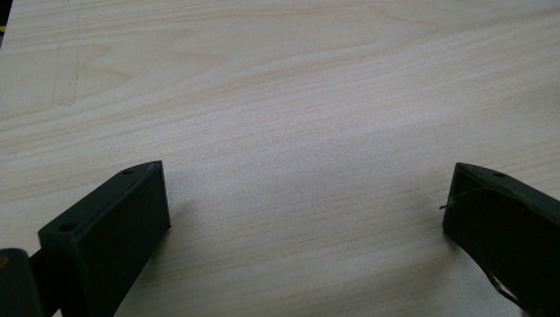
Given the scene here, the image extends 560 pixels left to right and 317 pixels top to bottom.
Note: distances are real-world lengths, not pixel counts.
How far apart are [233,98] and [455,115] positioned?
93 mm

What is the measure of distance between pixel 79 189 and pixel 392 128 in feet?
0.401

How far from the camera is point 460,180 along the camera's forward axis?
7.8 centimetres

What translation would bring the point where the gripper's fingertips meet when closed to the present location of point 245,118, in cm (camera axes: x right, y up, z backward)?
(-2.4, 2.4, -0.5)

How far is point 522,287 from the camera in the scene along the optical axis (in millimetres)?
63

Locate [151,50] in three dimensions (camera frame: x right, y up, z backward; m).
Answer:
(-0.061, 0.051, -0.135)

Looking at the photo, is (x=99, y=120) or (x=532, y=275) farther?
(x=99, y=120)

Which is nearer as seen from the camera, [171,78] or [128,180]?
[128,180]

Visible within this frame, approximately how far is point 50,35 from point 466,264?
0.205 meters

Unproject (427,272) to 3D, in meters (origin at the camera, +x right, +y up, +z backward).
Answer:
(0.048, -0.037, -0.092)

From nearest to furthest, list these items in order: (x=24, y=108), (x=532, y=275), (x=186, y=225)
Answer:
(x=532, y=275) < (x=186, y=225) < (x=24, y=108)

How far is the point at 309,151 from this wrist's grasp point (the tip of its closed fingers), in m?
0.011

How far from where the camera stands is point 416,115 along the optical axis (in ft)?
0.388

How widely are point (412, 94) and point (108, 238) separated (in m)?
0.121

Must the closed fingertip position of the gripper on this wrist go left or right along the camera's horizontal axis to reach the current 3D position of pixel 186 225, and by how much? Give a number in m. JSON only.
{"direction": "left", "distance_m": 0.042}

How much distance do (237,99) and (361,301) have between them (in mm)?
89

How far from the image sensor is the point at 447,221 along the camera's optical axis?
96 mm

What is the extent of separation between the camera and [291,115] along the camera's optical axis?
119mm

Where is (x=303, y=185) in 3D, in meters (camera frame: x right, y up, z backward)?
(0.008, -0.010, -0.105)

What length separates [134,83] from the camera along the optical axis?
12.7cm

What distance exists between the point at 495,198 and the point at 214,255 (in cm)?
8.1

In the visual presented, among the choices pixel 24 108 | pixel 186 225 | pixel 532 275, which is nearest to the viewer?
pixel 532 275

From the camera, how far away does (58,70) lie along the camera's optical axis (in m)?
0.130

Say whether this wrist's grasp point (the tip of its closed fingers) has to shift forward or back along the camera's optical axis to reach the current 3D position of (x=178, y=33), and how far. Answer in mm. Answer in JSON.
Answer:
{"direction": "forward", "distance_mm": 27}

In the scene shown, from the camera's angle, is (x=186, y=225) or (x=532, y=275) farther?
(x=186, y=225)

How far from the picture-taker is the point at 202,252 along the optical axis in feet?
0.313

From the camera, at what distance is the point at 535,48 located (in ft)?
0.441
